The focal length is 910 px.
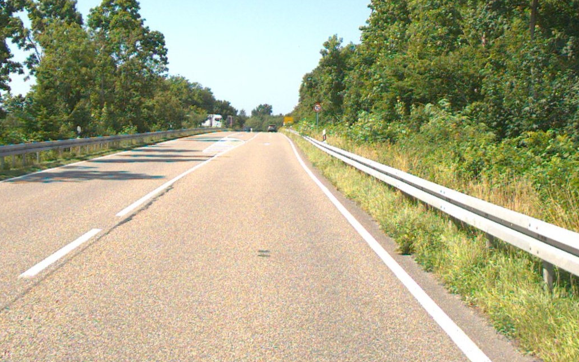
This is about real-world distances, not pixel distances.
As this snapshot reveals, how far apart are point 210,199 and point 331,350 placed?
39.6ft

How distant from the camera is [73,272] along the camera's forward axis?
376 inches

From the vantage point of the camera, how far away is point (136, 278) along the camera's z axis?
9.29m

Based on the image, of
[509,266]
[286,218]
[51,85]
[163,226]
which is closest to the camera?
[509,266]

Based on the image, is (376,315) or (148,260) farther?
(148,260)

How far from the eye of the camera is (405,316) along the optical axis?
7570 mm

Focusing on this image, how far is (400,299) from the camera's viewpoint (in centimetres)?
828

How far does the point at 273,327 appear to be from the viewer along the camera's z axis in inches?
279

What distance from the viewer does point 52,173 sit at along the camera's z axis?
2705 cm

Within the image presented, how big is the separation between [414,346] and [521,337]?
0.86m

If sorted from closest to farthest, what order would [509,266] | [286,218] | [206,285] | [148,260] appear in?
[509,266] → [206,285] → [148,260] → [286,218]

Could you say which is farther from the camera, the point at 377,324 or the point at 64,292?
the point at 64,292

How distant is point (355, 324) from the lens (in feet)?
23.9

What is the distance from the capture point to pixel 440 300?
8.27 metres

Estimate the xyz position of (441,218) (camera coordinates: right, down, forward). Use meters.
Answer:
(2.00, 0.47, 12.06)

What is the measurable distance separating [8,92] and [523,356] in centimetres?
3710

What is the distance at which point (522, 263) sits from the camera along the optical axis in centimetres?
823

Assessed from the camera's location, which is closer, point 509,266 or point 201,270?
point 509,266

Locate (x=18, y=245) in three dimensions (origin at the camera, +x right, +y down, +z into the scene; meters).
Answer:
(-3.38, 0.77, 11.44)

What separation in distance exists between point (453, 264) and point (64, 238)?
17.8 feet

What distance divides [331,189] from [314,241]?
9.28 meters

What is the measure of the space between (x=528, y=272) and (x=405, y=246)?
10.9 feet

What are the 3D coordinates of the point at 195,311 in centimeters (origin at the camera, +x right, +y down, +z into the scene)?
(-78, 103, 765)
